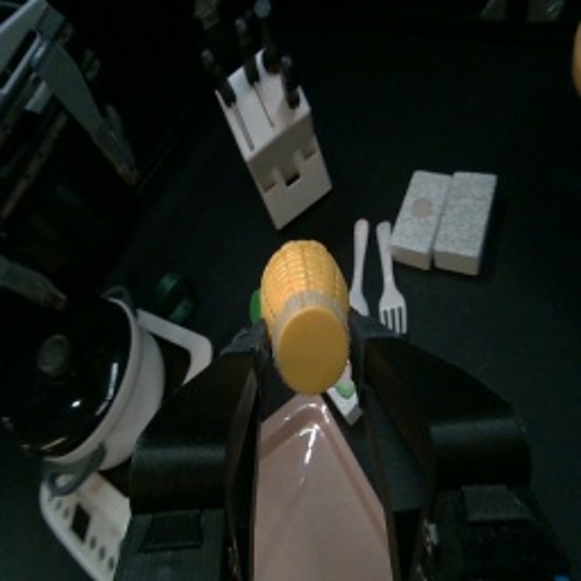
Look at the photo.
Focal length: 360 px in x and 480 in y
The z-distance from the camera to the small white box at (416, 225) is 32.8 centimetres.
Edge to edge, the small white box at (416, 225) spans 3.7 centimetres.
